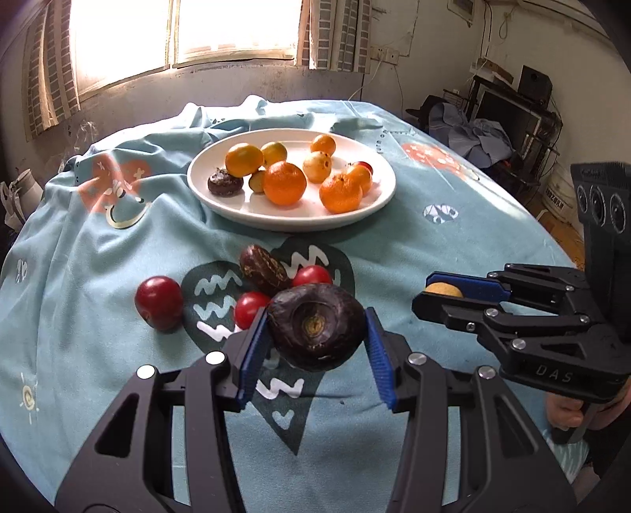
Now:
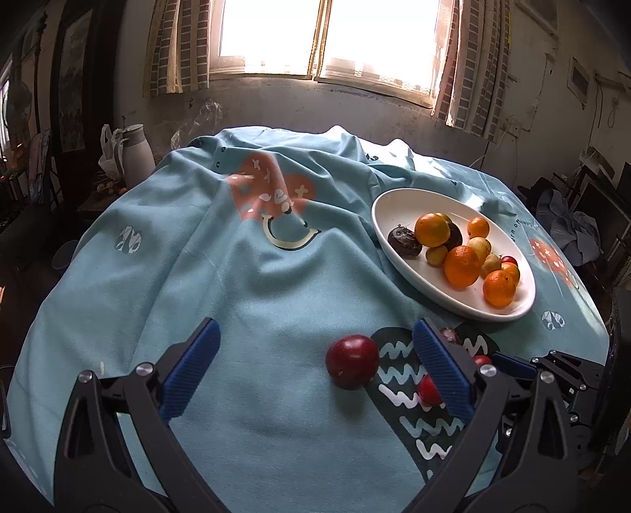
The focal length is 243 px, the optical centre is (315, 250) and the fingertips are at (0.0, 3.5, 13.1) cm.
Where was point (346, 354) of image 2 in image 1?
[144, 295]
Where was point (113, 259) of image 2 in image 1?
[14, 290]
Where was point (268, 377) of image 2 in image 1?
[107, 337]
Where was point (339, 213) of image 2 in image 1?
[164, 179]
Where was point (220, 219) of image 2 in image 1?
[73, 223]
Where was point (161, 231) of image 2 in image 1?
[35, 251]
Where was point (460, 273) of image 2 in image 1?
[277, 189]
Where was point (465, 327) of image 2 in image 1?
[293, 242]
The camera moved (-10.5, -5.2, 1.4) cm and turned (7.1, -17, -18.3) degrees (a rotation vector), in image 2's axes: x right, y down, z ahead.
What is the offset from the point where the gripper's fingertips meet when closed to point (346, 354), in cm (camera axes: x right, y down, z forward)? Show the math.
Same point in image 1: (144, 295)
Lens distortion: too large to triangulate
Depth by eye ≈ 15.0 cm
Right of the camera ≈ 2.1 cm
Down from the camera ≈ 6.9 cm
From the fingertips = (right, down, depth) - fingertips = (2.1, 6.9, 15.0) - (0.0, 3.5, 13.1) = (2.1, 3.4, 1.9) cm
Between the fingers? no
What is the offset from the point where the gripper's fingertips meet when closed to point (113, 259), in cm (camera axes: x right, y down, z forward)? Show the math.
Same point in image 1: (14, 290)
Lens distortion: too large to triangulate
Depth by eye ≈ 19.6 cm
Right of the camera ≈ -22.0 cm
Down from the camera ≈ 0.9 cm
From the fingertips = (right, down, depth) - fingertips = (-22.0, 0.9, 19.6) - (0.0, 3.5, 13.1) = (-22.0, -2.6, 6.5) cm
Between the fingers? no
